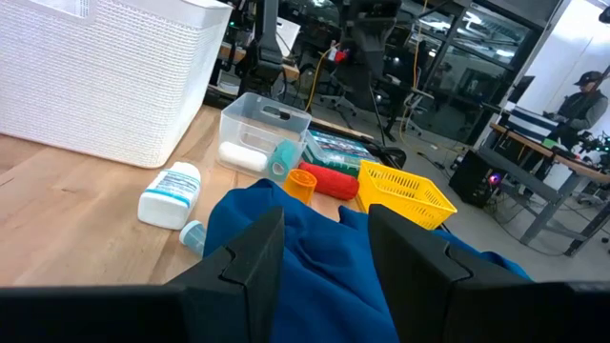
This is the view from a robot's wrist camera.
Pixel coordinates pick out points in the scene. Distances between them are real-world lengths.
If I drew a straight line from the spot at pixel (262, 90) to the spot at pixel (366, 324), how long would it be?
approximately 630 mm
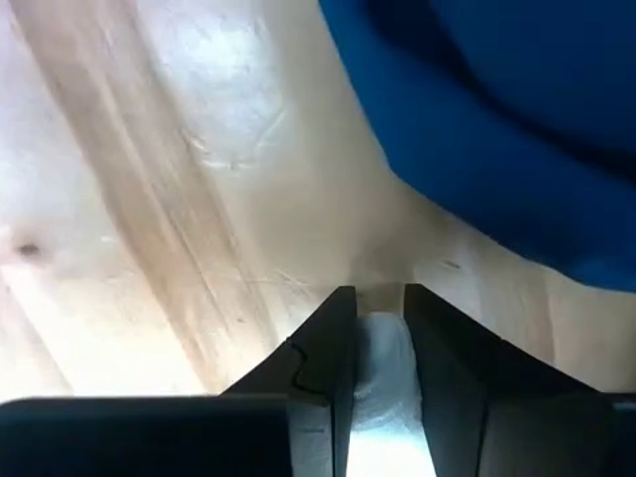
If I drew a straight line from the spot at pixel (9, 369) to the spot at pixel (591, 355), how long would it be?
approximately 165 mm
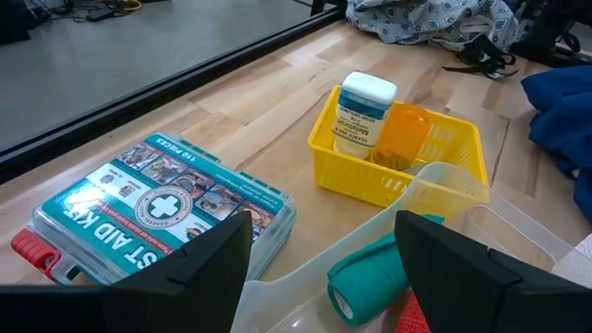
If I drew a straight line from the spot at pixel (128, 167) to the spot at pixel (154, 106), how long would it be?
approximately 149 mm
